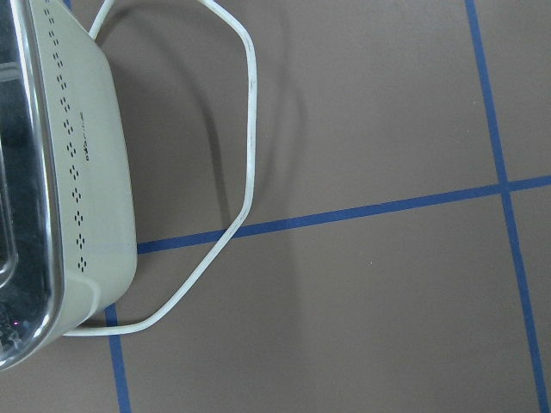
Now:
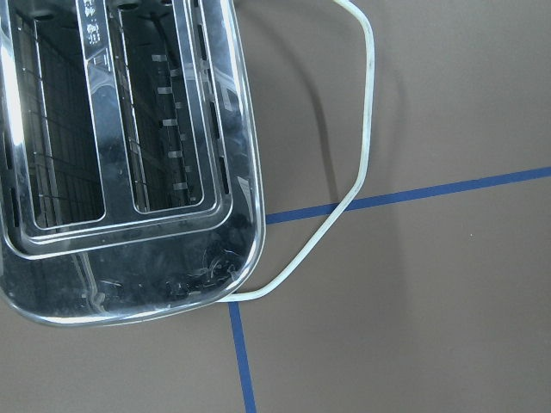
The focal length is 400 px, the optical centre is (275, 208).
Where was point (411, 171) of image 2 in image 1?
[309, 195]
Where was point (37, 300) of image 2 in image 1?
out of view
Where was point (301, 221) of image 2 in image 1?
[189, 248]
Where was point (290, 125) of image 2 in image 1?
[179, 145]
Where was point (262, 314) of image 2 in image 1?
[144, 347]
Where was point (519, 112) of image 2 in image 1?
[426, 133]
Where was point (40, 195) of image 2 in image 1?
out of view
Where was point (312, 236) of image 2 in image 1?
[200, 264]
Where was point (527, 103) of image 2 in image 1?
[435, 124]
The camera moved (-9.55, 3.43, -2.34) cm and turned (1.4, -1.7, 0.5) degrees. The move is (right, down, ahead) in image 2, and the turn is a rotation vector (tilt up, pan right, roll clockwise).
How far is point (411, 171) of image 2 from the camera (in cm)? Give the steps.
In image 1: (309, 195)
Lens distortion: small
Corrected for the turn = (309, 195) rotated by (-1.4, 1.7, -0.5) degrees = (321, 204)
Parallax in x = 321 − 411 = -90 px
Pixels from centre = 321 − 275 = 46 px
Depth = (focal length × move right − pixels from centre × move ahead) ÷ parallax = (400 × (-9.55) − 46 × (-2.34)) ÷ (-90) = (-3820 − (-107.64)) ÷ (-90) = -3712.36 ÷ (-90) = 41.2 cm
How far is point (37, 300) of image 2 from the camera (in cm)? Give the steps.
In image 1: out of view, so can't triangulate
Depth by eye ≈ 21.0 cm
